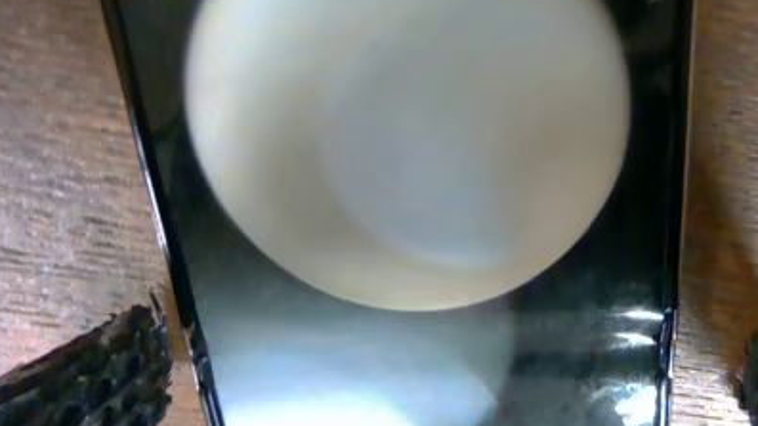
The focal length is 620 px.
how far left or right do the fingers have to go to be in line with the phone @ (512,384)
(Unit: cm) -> 0.8 centimeters to the right.
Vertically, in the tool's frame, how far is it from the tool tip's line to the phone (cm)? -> 0.6 centimeters down.
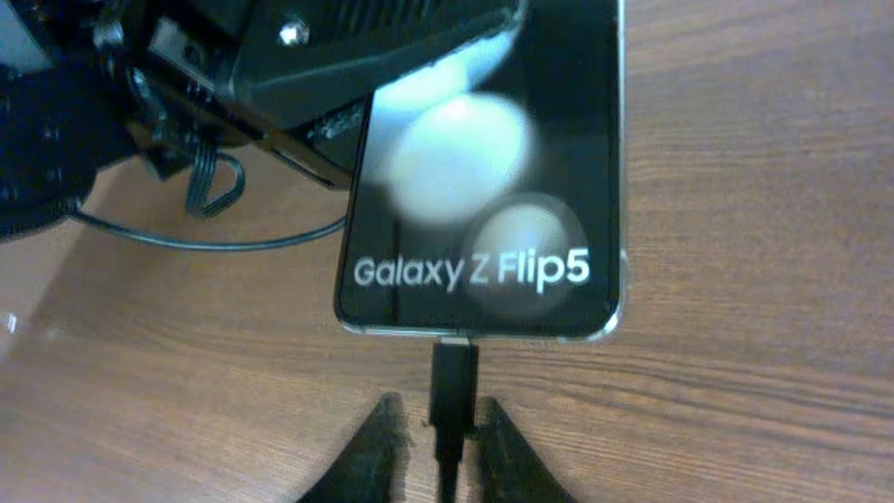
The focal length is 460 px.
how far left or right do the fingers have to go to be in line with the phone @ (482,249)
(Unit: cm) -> 0.8 centimeters to the right.
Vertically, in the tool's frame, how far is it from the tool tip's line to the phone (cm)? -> 3.2 centimeters up.
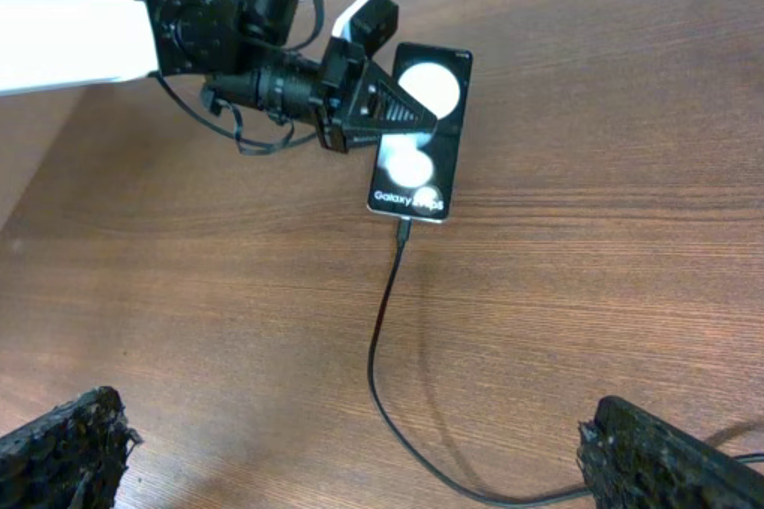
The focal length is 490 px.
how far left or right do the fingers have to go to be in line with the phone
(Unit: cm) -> 4.6 centimeters to the right.
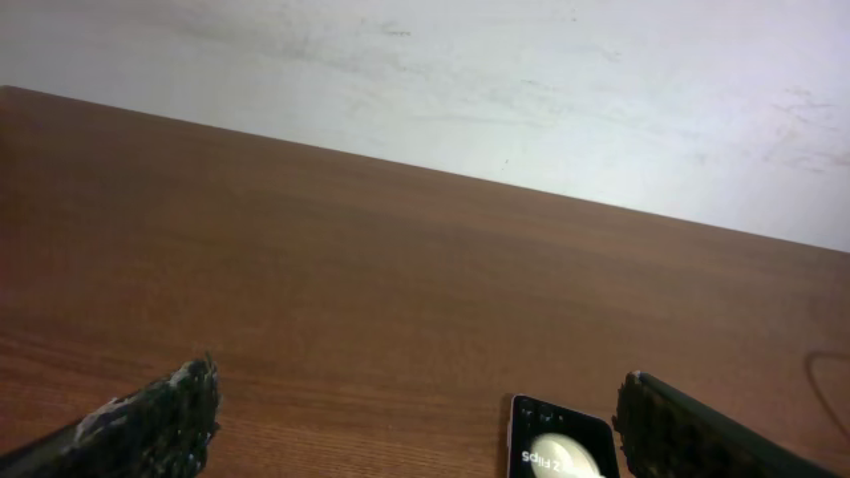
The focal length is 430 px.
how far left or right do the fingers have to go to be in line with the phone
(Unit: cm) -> 9.0 centimeters to the right.
